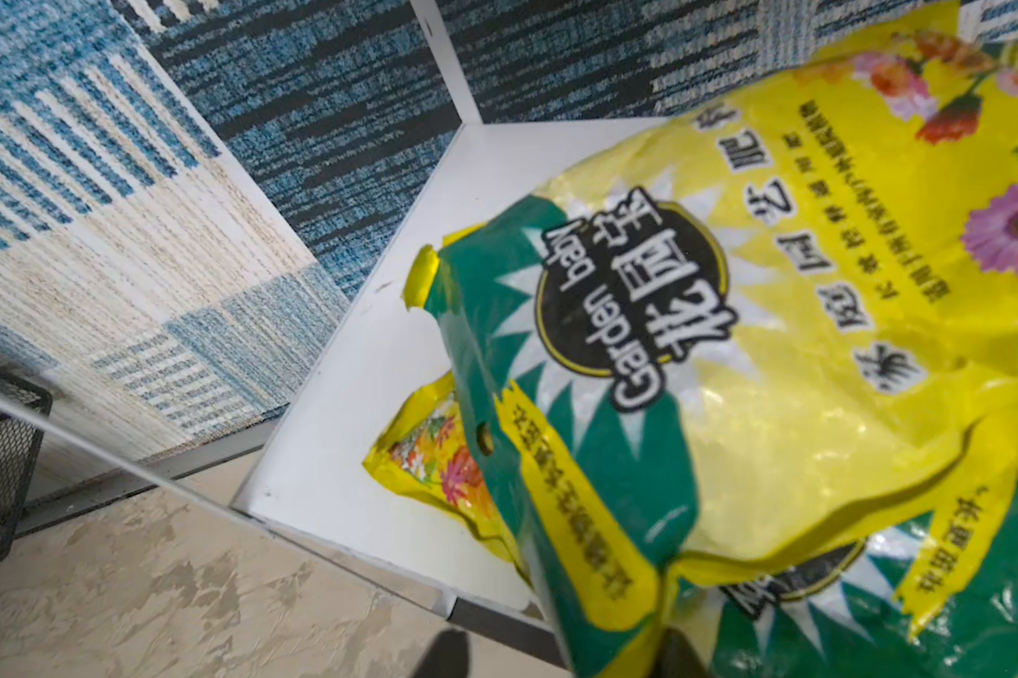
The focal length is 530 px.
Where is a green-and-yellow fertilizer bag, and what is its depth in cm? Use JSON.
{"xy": [887, 280], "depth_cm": 9.7}
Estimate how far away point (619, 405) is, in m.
0.094
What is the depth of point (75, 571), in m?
0.434
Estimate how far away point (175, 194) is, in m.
0.329
